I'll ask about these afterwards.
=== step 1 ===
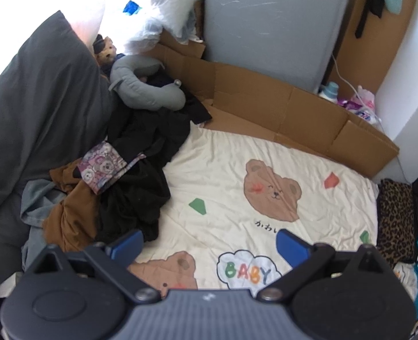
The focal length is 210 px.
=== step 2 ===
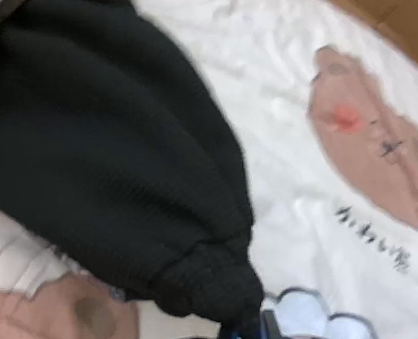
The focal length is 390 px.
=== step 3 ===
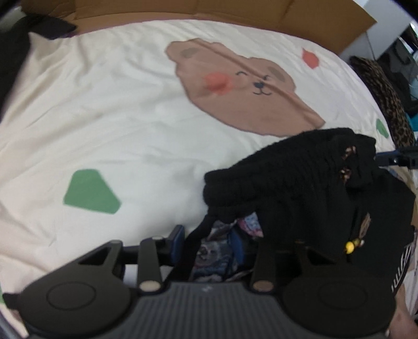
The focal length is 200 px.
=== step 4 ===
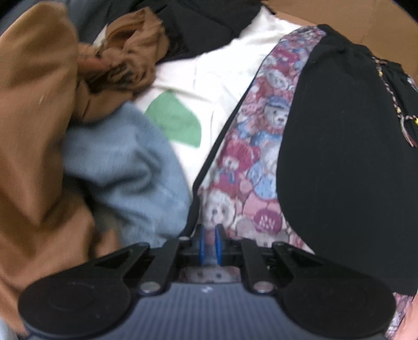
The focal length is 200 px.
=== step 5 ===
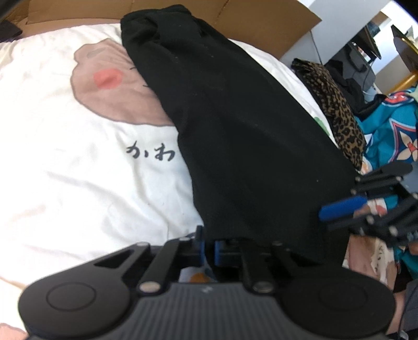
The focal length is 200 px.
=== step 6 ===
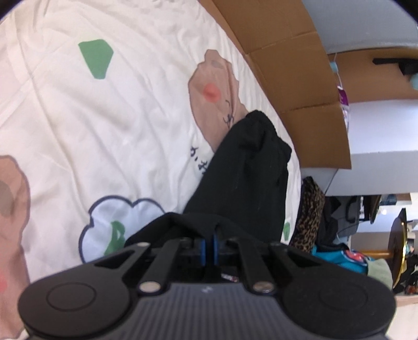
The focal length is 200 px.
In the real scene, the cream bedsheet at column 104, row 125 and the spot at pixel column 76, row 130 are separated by 2.9 cm, point to point.
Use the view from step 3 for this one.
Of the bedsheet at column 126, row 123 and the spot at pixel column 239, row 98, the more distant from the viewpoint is the spot at pixel column 239, row 98.
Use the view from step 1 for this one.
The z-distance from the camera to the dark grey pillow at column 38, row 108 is 41.1 cm.
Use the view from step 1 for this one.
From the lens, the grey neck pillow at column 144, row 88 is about 60.7 cm away.
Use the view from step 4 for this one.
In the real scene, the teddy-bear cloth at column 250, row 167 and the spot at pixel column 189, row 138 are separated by 6.6 cm, point to point.
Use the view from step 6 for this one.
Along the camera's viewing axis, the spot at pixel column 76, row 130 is 14.0 cm out.
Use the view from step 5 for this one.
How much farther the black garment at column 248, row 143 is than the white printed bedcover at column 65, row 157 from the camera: 8.1 cm.
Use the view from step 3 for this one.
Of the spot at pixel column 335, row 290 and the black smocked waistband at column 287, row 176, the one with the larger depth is the black smocked waistband at column 287, row 176.
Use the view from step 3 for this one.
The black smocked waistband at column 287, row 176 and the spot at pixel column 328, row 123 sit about 17.3 cm from each other.
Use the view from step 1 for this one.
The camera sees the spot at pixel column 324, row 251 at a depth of 8.4 cm.
